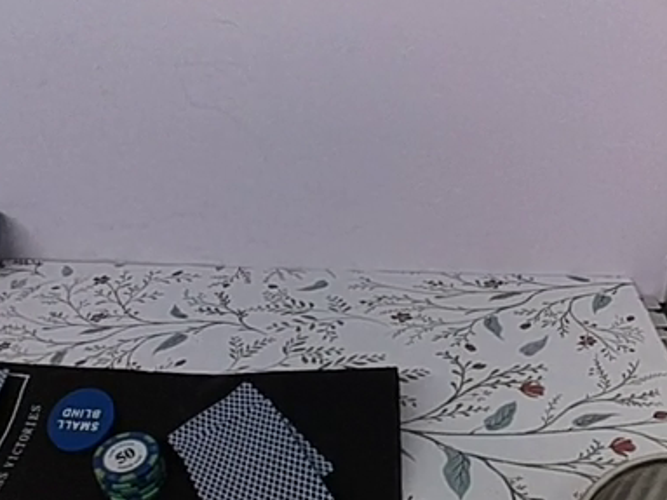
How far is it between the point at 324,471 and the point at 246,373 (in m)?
0.097

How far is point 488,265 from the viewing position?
19.94 inches

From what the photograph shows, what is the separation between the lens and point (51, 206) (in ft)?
1.903

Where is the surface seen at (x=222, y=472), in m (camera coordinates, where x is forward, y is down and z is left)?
(0.304, 0.119, 0.063)

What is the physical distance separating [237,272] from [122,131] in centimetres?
17.2

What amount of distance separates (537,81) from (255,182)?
254 mm

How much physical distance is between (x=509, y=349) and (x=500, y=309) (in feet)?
0.185

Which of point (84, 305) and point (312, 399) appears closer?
point (312, 399)

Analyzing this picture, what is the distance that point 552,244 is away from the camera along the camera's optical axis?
1.591 feet

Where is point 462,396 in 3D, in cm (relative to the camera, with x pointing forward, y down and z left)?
(35.9, 9.2, -8.0)

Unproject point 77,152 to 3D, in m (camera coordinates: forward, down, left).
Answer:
(0.548, -0.095, 0.255)

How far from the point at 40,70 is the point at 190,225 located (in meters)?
0.219

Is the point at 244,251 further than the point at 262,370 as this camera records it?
Yes

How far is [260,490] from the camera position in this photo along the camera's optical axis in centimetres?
29.2

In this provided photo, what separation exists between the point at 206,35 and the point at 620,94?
345 millimetres

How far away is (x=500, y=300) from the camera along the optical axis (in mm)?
462

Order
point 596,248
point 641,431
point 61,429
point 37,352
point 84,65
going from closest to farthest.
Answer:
point 641,431 → point 61,429 → point 37,352 → point 596,248 → point 84,65

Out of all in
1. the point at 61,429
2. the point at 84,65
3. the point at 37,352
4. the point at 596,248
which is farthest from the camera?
the point at 84,65

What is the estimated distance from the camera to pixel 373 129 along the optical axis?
0.479m

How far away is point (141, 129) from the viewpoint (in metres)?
0.524

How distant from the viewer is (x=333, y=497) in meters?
0.287

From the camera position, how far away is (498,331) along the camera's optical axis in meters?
0.422

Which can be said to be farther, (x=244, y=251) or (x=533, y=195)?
(x=244, y=251)
